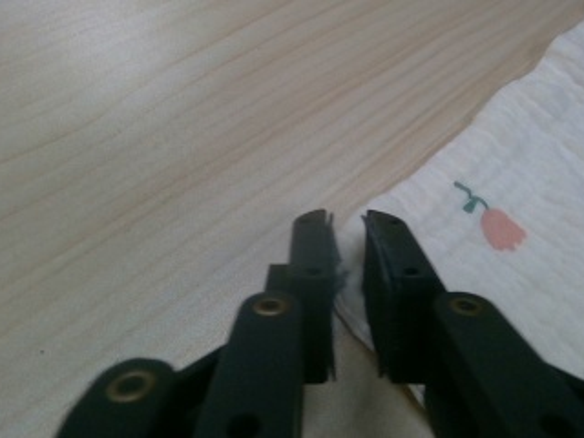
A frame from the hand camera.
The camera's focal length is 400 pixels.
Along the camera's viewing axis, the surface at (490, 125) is 15.0 centimeters out.
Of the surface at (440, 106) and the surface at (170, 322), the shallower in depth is the surface at (170, 322).
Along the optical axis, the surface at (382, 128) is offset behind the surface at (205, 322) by 3.8 centimeters.
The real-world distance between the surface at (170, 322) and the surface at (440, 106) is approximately 12.4 centimeters.
